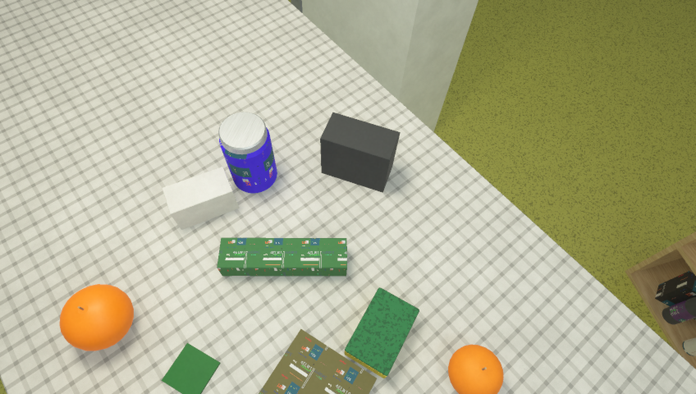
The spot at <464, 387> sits 51.8 centimetres from the camera.
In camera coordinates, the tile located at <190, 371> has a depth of 55.6 centimetres.
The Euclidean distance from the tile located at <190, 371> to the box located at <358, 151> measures 37.1 centimetres.
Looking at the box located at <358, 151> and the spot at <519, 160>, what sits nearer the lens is the box located at <358, 151>.
